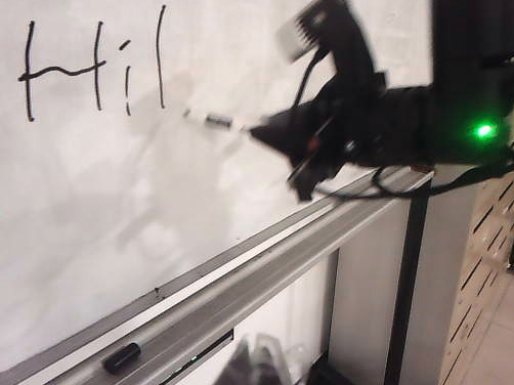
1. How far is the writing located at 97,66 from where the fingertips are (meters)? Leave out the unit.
0.339
